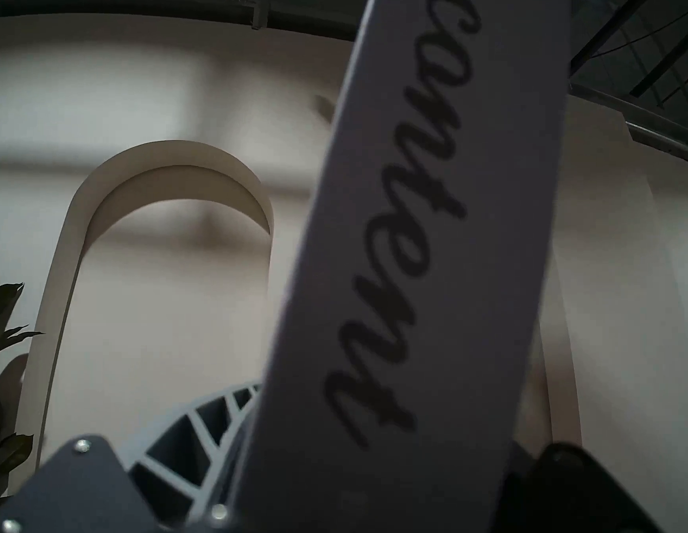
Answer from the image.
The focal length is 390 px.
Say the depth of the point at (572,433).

1.49 metres.

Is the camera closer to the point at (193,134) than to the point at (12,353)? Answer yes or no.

No.

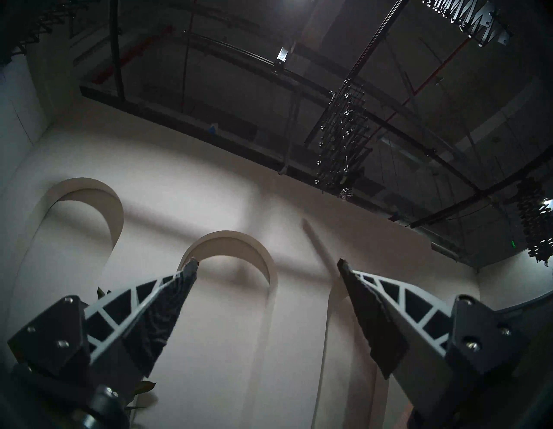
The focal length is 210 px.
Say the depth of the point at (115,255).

1.39 metres.

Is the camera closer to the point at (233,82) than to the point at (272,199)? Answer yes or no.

No.

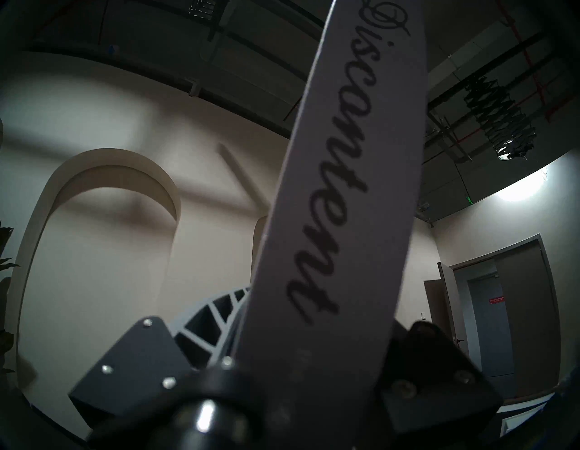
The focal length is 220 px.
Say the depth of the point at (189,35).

2.63 metres.

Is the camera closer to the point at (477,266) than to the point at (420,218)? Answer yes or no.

No.

